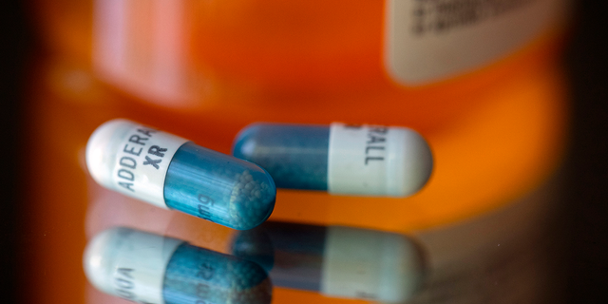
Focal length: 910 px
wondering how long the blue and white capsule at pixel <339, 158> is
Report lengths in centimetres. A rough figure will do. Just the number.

2

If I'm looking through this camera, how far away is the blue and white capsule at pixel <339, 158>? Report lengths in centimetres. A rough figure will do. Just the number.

8

